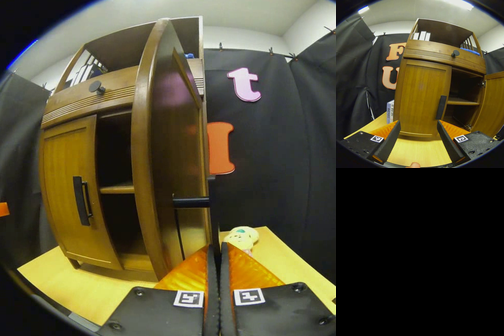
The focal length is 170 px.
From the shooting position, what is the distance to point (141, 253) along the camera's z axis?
51.1cm

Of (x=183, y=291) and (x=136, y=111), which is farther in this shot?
(x=136, y=111)

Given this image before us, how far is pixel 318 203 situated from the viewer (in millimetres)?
633

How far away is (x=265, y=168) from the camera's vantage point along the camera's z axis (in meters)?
0.827

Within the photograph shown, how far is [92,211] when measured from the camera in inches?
17.29

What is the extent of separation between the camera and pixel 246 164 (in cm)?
86.2

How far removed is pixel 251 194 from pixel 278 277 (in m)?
0.589

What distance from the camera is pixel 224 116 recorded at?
0.881 meters

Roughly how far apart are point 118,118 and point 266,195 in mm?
893

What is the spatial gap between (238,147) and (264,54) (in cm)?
90.9

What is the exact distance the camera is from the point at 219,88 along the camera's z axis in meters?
0.878

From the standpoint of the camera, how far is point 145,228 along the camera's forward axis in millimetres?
127

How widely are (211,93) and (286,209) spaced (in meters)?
0.951

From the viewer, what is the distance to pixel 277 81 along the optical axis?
788mm

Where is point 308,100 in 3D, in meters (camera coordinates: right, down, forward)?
(0.861, -0.530, 0.680)

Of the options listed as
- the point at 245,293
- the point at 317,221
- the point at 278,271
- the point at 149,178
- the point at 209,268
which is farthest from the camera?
the point at 317,221

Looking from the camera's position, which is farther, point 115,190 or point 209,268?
point 115,190

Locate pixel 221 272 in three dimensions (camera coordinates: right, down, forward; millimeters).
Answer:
(28, 73, 78)

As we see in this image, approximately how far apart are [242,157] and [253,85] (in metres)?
0.550

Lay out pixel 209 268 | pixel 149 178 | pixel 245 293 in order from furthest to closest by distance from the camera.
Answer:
pixel 149 178
pixel 209 268
pixel 245 293

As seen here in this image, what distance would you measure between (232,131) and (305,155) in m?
0.494

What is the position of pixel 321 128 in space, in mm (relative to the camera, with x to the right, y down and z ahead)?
(868, -289, 614)

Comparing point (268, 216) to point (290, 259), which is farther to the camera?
point (268, 216)
